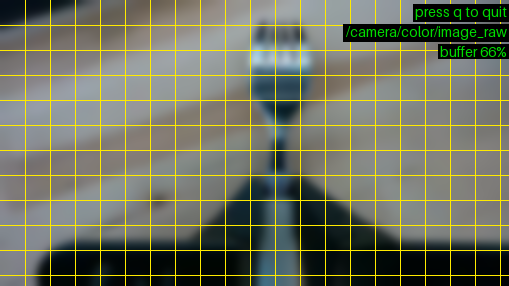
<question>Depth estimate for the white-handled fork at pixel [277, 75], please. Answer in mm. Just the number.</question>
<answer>111</answer>
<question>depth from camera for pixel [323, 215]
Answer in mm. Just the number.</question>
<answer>71</answer>
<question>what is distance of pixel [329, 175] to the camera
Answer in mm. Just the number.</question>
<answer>116</answer>
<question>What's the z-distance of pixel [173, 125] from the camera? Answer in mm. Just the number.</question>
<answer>121</answer>
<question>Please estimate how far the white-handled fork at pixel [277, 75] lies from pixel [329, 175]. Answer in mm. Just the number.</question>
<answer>50</answer>
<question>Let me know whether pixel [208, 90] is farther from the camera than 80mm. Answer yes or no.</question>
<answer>yes</answer>
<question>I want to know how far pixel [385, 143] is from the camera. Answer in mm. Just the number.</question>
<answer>119</answer>
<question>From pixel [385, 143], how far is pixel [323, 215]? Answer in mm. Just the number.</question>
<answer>66</answer>
